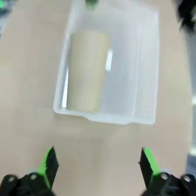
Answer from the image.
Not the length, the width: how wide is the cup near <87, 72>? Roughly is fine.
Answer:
Approximately 7 centimeters
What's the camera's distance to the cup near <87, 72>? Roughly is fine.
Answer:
Approximately 28 centimeters
